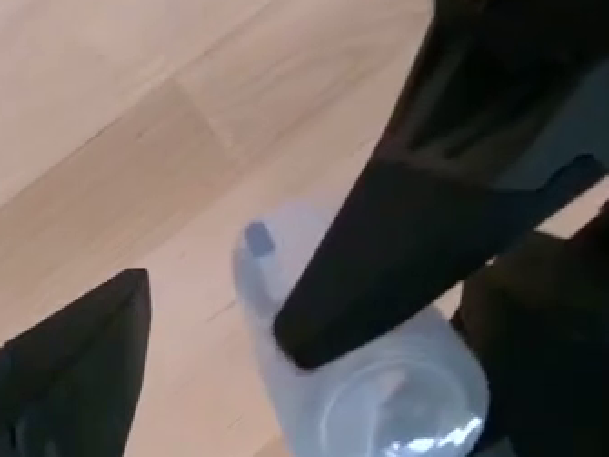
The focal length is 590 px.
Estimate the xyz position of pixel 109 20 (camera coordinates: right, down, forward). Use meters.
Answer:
(-0.070, -0.075, 0.203)

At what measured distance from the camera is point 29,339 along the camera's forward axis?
7.4 centimetres

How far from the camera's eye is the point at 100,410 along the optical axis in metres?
0.080

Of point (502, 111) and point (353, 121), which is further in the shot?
point (353, 121)

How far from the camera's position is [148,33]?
0.208 metres

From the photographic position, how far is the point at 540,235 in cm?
13.9

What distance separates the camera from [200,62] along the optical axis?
21.6 centimetres

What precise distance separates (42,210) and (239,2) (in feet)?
0.348

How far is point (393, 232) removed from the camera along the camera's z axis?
0.294 feet

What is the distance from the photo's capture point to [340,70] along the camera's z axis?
235 millimetres

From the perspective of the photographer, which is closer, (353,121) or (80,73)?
(80,73)

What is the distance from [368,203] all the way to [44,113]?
0.150m

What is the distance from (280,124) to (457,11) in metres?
0.122

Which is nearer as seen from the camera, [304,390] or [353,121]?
[304,390]

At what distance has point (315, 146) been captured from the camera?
9.31 inches

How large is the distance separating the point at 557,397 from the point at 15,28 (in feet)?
0.644

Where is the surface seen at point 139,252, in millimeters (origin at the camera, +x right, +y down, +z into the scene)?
(-63, 9, 219)
